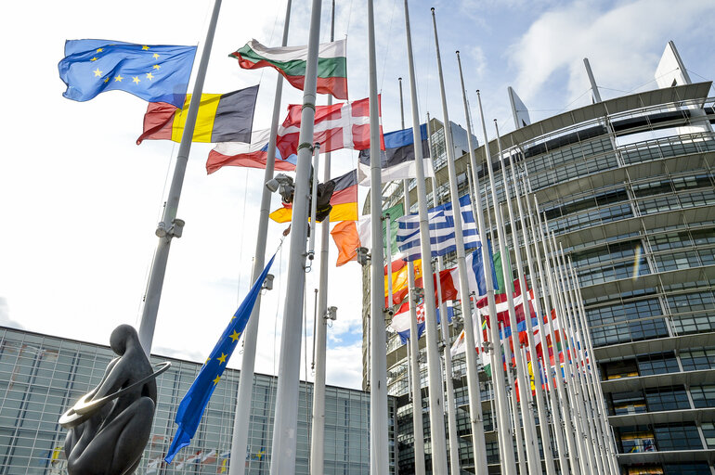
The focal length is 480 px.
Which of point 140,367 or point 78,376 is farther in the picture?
point 78,376

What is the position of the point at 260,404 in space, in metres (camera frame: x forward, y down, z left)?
(37.53, 12.98, 7.51)

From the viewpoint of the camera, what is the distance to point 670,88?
54.8 metres

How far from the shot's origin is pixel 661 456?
153 ft

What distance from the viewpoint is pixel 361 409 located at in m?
44.5

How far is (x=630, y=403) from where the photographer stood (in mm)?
50875

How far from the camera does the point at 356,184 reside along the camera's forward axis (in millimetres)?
17141

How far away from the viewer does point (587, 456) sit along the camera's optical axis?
3070cm

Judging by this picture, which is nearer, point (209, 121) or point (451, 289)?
point (209, 121)

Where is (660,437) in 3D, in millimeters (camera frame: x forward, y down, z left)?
(48094, 19859, -30088)

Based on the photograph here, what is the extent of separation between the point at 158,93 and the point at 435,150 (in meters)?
49.7

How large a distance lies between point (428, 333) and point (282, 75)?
8837 mm

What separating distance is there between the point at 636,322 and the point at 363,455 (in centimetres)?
3180

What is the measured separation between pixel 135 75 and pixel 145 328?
290 inches

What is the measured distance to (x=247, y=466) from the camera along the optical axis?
1455 inches

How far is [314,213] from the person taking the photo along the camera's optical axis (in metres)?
9.80

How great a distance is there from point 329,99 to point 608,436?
148 feet

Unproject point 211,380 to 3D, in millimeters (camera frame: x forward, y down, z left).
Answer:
(9750, 2886, 2942)

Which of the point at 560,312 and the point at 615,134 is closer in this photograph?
the point at 560,312

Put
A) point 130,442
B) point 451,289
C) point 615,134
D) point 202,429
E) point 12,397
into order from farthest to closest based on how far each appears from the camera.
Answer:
1. point 615,134
2. point 202,429
3. point 12,397
4. point 451,289
5. point 130,442

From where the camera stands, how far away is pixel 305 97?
35.1 feet

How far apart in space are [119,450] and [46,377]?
30.4m

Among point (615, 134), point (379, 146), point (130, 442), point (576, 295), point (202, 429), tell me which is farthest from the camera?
point (615, 134)
